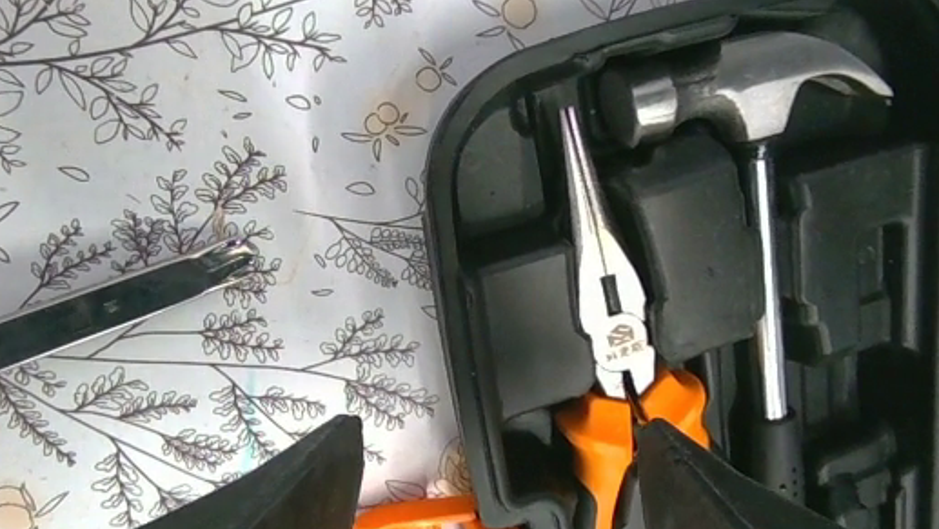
Turning the image 90 degrees clockwise, in which half would the pliers near (x=642, y=389) land, top or bottom?
Options: top | bottom
-> bottom
If the picture were gradually cropped from its left side, which of the hammer near (x=741, y=84) or the orange handle near (x=596, y=424) would survive longer?
Options: the hammer | the orange handle
-> the hammer
